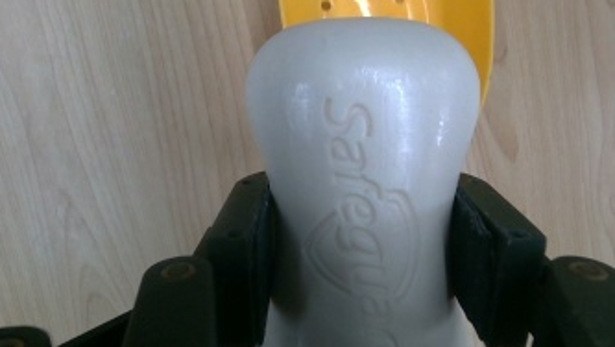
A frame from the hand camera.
Kindly provide the distance between the dish at [453, 4] and the spot at pixel [364, 323]. Reply in plain English.

A string stretched from the dish at [453, 4] to the spot at pixel [364, 323] would measure 15 cm.

Of the spot at pixel [32, 323] and the dish at [453, 4], which has the smaller depth? Reply in plain English.

Of the spot at pixel [32, 323] and the dish at [453, 4], the lower depth value goes to the dish at [453, 4].

Would you say the spot at pixel [364, 323] sits under 3.8 cm away from the camera? Reply YES or NO.

NO

the depth at the spot at pixel [549, 329]? Reply in plain English.

The distance between the camera and the spot at pixel [549, 329] comes out to 6 cm.

Tell me the distance from the camera to the spot at pixel [307, 316]. Reply in plain English.

The camera sees the spot at pixel [307, 316] at a depth of 8 cm.

what depth is the spot at pixel [301, 320] at
Reply in plain English.

From the lens, the spot at pixel [301, 320] is about 9 cm away.

please estimate depth for the spot at pixel [386, 240]
Reply in plain English.

Looking through the camera, the spot at pixel [386, 240] is about 8 cm away.

distance camera the spot at pixel [458, 288]
Reply in plain English.

The depth of the spot at pixel [458, 288] is 9 cm.

